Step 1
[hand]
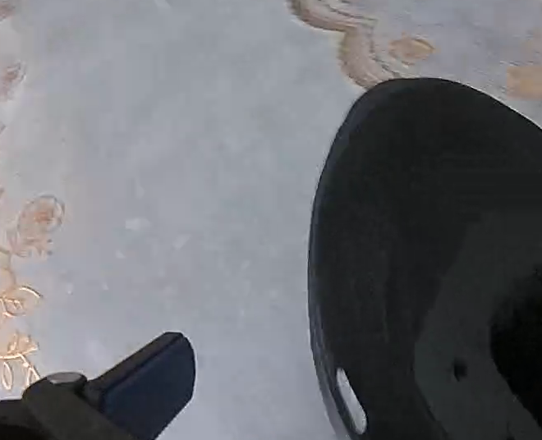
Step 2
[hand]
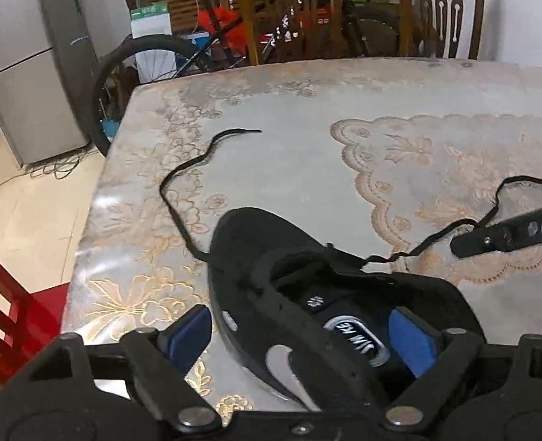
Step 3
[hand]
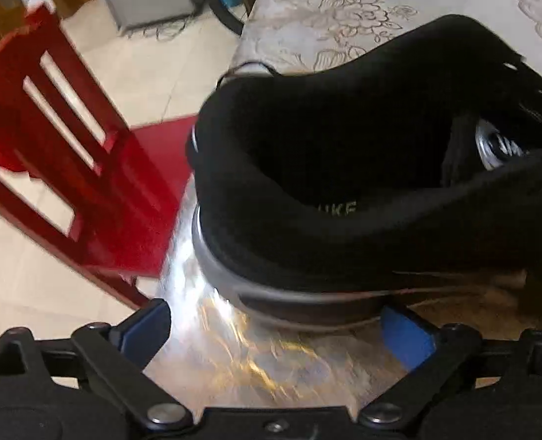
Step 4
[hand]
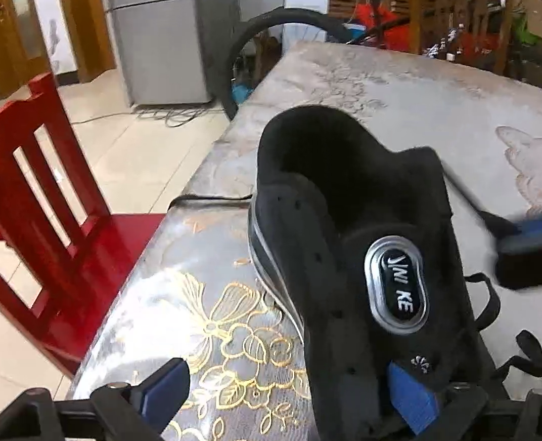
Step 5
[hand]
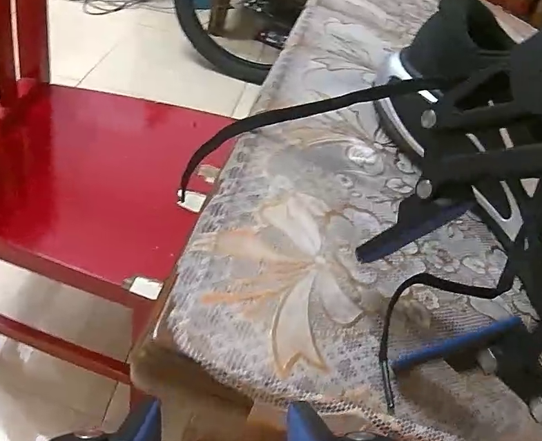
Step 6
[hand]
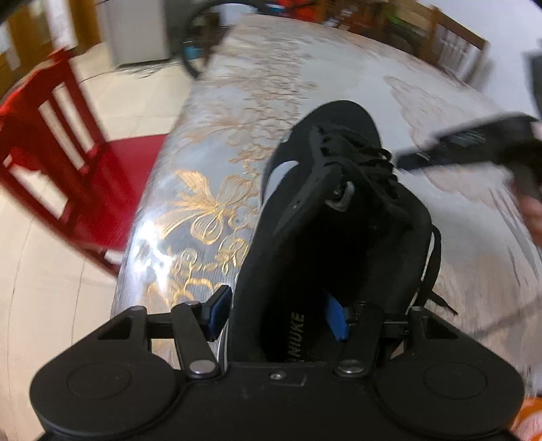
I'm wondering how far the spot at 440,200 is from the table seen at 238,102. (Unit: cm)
29.6 centimetres.
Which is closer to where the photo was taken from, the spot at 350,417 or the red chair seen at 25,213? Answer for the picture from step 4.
The spot at 350,417.
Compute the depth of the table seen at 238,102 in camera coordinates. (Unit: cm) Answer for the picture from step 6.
29.7 centimetres.
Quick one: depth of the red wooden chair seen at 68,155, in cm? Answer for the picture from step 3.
61.4 centimetres.
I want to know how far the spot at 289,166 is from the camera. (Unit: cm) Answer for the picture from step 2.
42.3 centimetres.
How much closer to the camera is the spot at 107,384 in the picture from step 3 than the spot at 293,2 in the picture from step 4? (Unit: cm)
155.0 centimetres.
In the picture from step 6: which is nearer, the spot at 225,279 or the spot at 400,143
The spot at 225,279.
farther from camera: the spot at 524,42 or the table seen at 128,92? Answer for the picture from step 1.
The table seen at 128,92.
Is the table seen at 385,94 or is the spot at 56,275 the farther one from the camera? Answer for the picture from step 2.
The spot at 56,275.
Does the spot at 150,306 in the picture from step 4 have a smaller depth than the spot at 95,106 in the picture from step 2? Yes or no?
Yes.
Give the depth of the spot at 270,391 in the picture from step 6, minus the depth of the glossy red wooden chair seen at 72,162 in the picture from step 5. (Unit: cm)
-67.0 centimetres.
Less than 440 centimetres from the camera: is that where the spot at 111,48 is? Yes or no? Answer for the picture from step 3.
Yes.
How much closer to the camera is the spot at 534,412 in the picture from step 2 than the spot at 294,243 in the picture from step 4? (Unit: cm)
13.7 centimetres.
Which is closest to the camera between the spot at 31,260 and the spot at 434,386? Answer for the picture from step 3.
The spot at 434,386.
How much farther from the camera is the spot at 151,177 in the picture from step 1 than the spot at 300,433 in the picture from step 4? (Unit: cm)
7.1 centimetres.
